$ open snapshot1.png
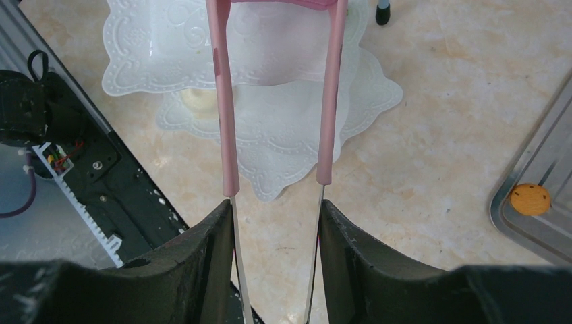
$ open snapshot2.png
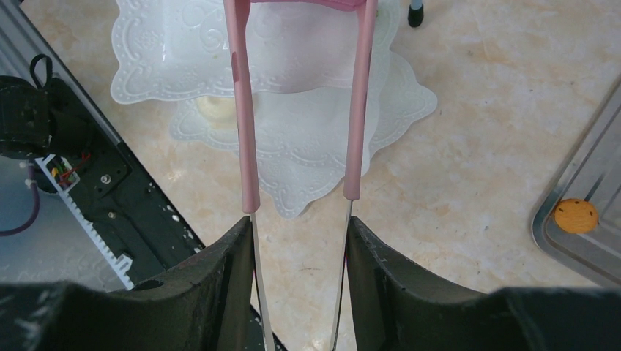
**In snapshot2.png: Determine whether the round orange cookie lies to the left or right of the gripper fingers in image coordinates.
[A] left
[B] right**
B

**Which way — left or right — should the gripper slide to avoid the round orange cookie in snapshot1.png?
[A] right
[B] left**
B

